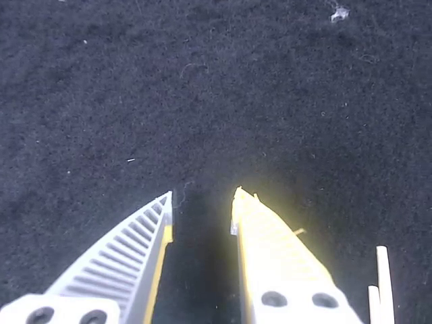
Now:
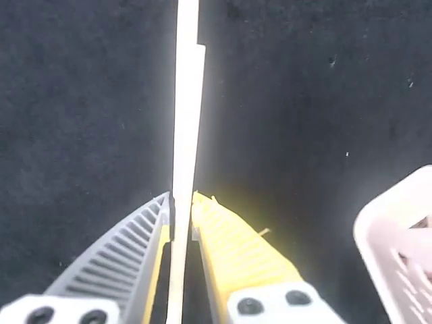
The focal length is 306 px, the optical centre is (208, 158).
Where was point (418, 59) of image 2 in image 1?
out of view
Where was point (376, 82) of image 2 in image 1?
out of view
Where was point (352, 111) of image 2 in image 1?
out of view
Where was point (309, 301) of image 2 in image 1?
on the gripper
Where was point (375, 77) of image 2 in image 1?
out of view
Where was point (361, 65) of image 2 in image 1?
out of view
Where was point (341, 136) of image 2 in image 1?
out of view
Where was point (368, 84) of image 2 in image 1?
out of view
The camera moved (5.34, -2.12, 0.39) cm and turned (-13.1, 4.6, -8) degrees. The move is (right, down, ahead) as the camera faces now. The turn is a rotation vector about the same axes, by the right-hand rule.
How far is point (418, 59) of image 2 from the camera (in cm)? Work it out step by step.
In image 1: out of view, so can't triangulate
Depth by eye ≈ 16.7 cm
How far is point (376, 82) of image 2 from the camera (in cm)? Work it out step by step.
In image 1: out of view, so can't triangulate
Depth by eye ≈ 16.5 cm
